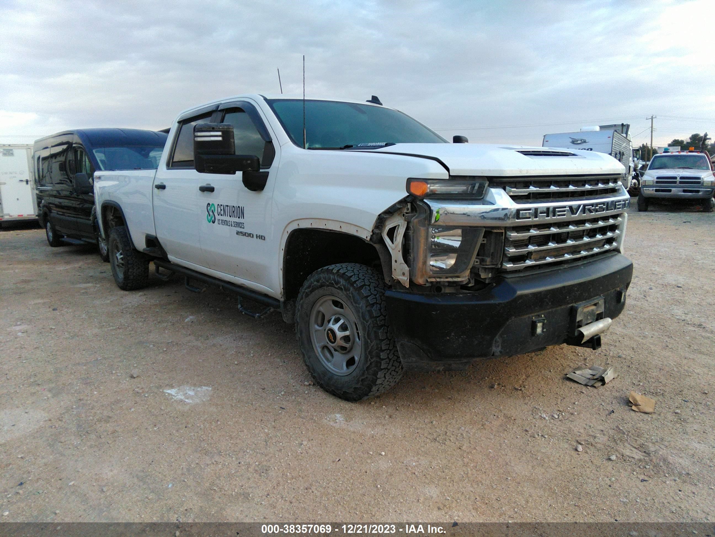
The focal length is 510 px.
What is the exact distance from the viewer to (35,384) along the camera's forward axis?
3625mm

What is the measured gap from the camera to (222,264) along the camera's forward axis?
423cm

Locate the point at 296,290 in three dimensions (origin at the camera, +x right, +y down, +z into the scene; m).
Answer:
(-0.43, 0.16, 3.66)

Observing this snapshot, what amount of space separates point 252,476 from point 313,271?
1517 millimetres

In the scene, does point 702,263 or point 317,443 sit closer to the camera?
point 317,443

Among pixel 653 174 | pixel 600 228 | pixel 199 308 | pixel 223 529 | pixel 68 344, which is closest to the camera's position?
pixel 223 529

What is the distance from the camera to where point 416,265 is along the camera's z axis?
102 inches

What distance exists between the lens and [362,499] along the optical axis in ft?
7.80

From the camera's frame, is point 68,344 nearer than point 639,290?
Yes

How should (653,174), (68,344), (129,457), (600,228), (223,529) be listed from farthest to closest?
(653,174), (68,344), (600,228), (129,457), (223,529)

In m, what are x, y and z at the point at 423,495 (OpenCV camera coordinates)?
(0.31, 1.06, 2.40)

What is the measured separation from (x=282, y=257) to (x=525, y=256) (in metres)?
1.60

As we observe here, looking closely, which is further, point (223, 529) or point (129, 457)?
point (129, 457)

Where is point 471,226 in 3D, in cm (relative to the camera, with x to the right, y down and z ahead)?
(57, -21, 255)

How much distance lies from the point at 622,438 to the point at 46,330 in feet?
16.0

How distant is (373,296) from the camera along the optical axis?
291 cm

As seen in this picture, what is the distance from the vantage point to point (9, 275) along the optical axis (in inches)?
301

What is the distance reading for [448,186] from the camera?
2.56 metres

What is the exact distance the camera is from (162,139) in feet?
29.6

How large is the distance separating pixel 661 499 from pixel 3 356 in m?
4.67

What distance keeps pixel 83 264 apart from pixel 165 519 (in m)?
7.32

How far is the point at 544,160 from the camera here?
110 inches

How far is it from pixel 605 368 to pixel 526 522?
71.8 inches
